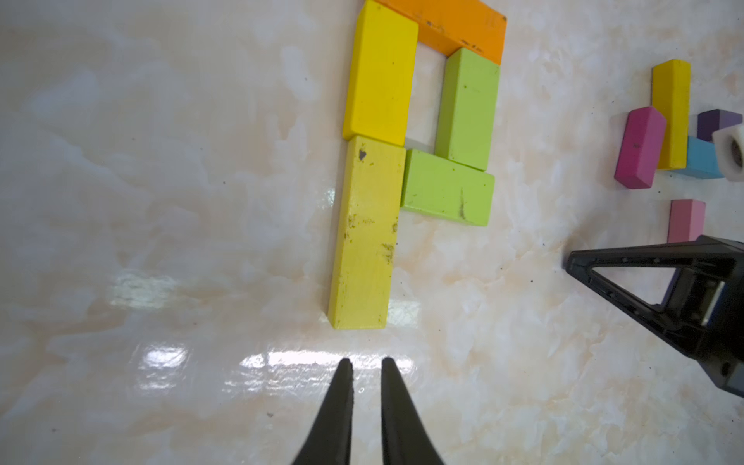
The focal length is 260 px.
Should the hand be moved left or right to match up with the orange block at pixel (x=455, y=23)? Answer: right
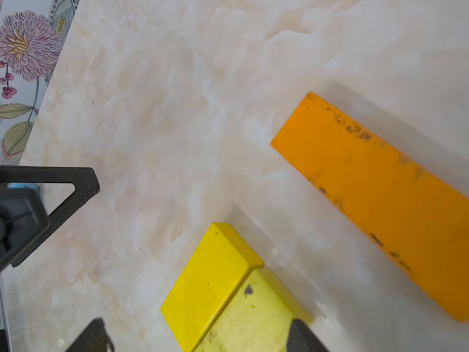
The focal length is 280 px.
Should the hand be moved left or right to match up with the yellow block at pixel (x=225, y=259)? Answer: right
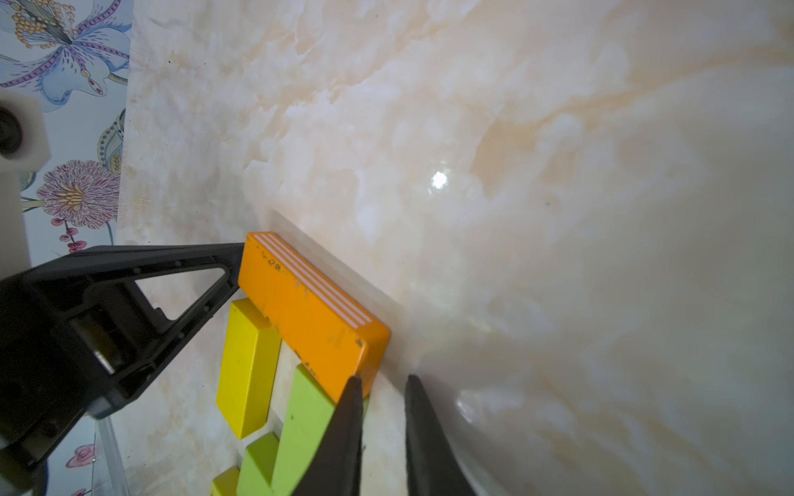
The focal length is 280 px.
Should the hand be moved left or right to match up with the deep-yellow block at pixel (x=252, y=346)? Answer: left
